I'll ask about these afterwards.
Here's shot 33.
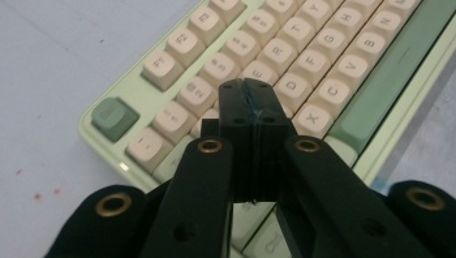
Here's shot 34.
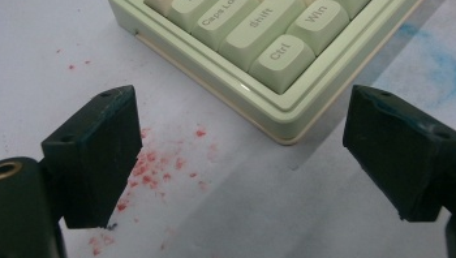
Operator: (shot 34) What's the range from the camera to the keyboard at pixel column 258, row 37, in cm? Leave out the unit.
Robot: 11.7
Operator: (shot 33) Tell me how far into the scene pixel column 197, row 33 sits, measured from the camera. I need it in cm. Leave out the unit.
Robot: 16.3
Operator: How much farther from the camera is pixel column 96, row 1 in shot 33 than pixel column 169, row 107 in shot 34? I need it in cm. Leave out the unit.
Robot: 8.5
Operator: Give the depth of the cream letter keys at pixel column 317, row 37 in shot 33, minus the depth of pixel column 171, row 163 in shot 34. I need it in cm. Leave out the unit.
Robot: 2.3
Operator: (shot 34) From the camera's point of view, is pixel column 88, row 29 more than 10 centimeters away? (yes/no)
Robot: Yes
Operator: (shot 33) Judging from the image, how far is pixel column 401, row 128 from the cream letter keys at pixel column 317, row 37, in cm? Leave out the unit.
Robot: 6.6
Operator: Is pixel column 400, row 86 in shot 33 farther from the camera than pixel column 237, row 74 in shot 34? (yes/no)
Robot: Yes
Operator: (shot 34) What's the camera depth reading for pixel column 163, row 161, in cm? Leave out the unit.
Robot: 13.8
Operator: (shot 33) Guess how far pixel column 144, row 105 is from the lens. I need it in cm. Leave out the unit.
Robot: 15.6
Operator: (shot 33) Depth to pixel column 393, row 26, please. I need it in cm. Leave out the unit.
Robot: 15.5
